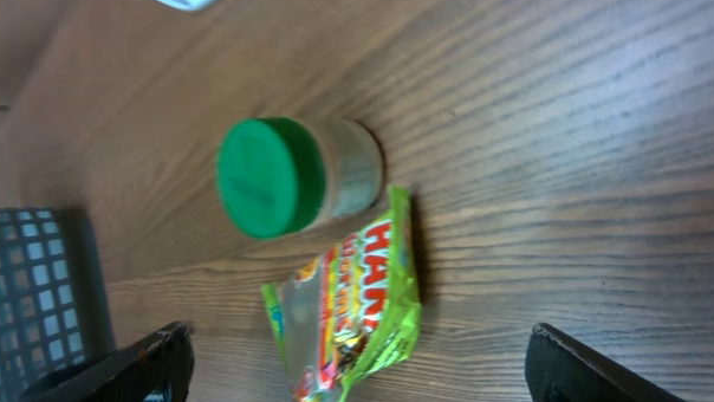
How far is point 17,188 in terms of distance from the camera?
31.82 inches

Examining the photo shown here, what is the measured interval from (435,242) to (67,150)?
624mm

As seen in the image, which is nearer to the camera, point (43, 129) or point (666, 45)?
point (666, 45)

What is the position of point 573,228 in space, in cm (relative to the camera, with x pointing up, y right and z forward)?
(-1.4, 11.1, 19.5)

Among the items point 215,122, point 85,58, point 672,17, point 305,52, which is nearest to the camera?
point 672,17

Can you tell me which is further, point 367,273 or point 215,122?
point 215,122

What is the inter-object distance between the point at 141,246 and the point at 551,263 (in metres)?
0.481

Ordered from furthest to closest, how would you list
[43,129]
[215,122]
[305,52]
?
[43,129] > [215,122] > [305,52]

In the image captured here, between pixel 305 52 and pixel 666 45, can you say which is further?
pixel 305 52

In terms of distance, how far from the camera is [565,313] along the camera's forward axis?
0.203 meters

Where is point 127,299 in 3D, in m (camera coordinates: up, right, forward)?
(-0.142, -0.330, 0.546)

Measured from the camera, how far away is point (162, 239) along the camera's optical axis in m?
0.455

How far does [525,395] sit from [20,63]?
85.2 centimetres

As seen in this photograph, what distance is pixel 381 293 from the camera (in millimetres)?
213

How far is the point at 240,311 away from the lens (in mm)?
382

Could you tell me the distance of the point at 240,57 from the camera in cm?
32.4

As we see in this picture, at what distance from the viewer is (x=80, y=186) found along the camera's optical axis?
58.8 centimetres

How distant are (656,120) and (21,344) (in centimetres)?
70.4

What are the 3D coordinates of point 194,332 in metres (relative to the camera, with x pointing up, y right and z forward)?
(-0.154, -0.190, 0.446)

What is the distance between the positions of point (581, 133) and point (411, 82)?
0.099 metres

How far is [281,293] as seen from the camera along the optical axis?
0.963 feet

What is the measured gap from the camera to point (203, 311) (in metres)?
0.425

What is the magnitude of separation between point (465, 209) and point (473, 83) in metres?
0.072
